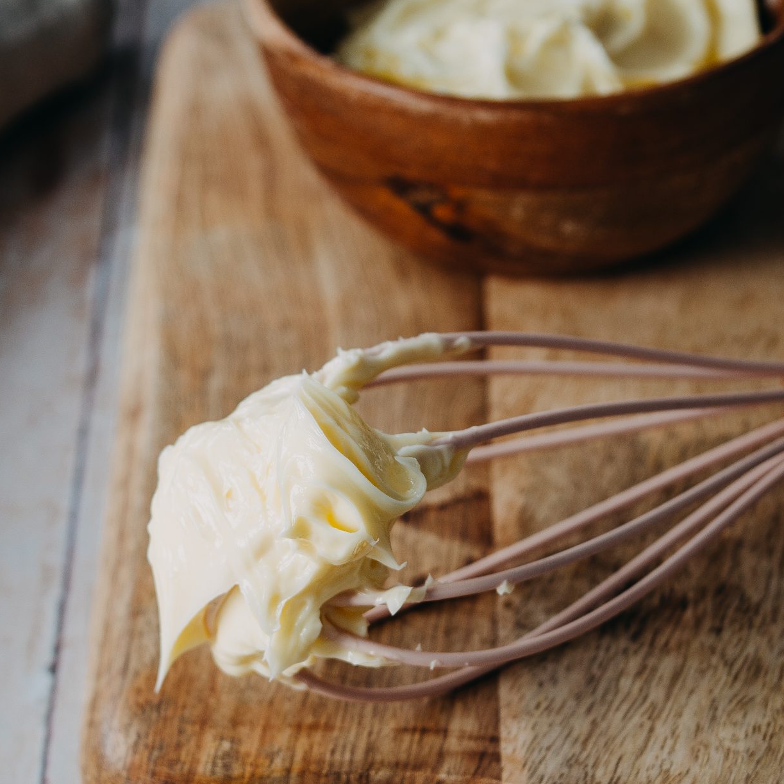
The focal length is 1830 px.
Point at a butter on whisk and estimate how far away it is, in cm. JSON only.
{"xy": [287, 515], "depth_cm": 30.6}
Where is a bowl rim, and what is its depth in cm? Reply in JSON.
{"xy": [522, 103], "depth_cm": 35.9}
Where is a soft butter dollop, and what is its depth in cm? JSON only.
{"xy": [556, 10], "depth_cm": 38.5}
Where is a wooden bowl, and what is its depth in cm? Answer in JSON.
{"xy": [528, 148], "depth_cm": 36.4}
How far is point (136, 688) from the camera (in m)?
0.346
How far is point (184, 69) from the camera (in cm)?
47.5
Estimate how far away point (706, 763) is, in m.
0.328
